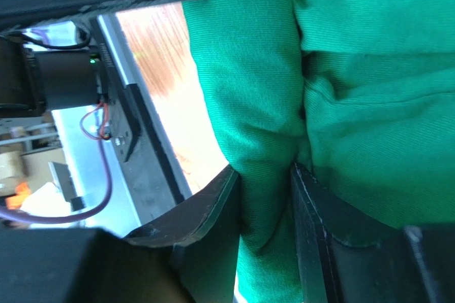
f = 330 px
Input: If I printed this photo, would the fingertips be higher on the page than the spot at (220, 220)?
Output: yes
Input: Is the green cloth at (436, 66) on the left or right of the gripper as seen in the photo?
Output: right
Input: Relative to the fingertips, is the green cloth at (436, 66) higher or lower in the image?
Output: higher
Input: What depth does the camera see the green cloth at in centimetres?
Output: 9.8
